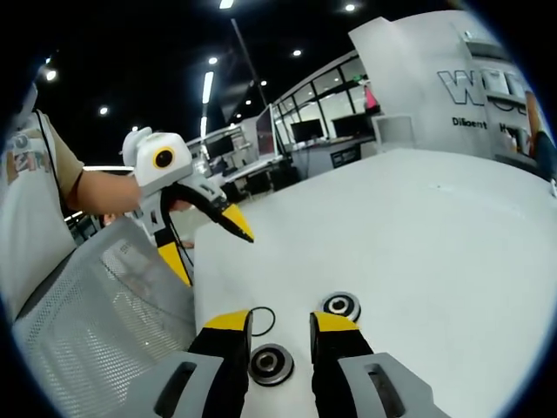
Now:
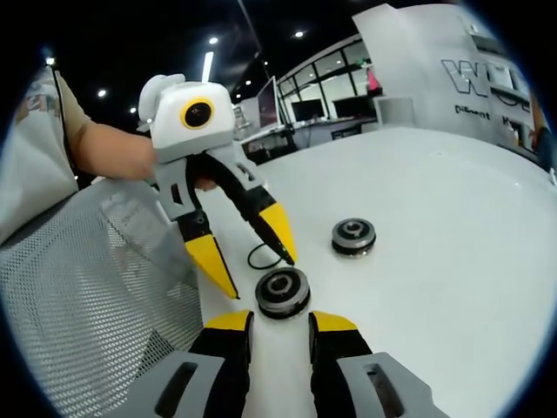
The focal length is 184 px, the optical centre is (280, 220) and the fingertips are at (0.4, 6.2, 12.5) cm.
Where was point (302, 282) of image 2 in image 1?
[286, 358]
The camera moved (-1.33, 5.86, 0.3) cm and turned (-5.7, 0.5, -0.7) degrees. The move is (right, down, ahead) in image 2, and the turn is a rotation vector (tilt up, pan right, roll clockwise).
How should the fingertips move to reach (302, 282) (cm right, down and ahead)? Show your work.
In image 1: (286, 358)
Lens distortion: too large to triangulate
Depth ~ 13.1 cm
Right of the camera ~ 1.6 cm
Down from the camera ~ 4.6 cm
Offset = (right, down, depth) - fingertips = (1.6, 4.6, 13.1) - (0.4, 6.2, 12.5) = (1.2, -1.6, 0.6) cm
Between the fingers? maybe
